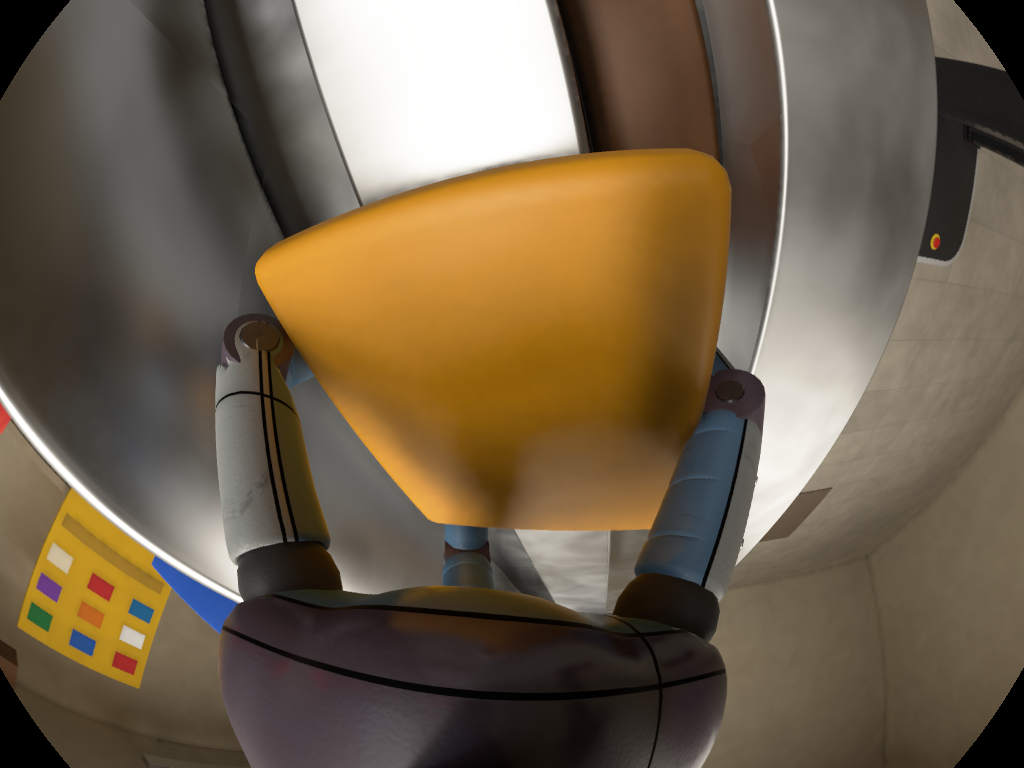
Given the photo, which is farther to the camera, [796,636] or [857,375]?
[796,636]

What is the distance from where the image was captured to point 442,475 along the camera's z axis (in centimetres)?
9.6

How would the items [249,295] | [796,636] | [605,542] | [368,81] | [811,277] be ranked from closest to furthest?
[368,81] < [811,277] < [249,295] < [605,542] < [796,636]

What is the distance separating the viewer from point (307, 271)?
5.5cm

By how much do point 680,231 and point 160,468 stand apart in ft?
0.464

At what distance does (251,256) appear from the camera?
106mm

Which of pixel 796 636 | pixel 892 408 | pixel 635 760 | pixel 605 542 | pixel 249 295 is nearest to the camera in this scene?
pixel 635 760

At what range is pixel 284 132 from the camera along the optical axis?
0.300ft

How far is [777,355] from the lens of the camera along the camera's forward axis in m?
0.085

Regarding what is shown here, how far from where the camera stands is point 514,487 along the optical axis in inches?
3.71

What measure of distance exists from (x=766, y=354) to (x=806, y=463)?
0.258 ft

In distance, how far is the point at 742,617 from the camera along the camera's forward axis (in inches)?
110.81

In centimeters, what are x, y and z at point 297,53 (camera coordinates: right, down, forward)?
(-7.7, -11.8, 6.9)

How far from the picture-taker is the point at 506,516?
109 millimetres

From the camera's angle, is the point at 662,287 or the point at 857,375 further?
the point at 857,375

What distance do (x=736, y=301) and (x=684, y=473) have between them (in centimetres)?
6.9

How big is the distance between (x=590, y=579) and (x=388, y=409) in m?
0.210

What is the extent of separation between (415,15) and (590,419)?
0.087 meters

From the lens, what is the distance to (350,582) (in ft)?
0.482

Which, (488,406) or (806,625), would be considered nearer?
(488,406)

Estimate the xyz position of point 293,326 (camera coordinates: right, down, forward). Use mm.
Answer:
(-47, -12, 65)

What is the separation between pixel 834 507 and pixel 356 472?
306.9cm

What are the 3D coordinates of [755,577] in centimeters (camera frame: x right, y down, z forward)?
(273.5, 217.3, 287.8)
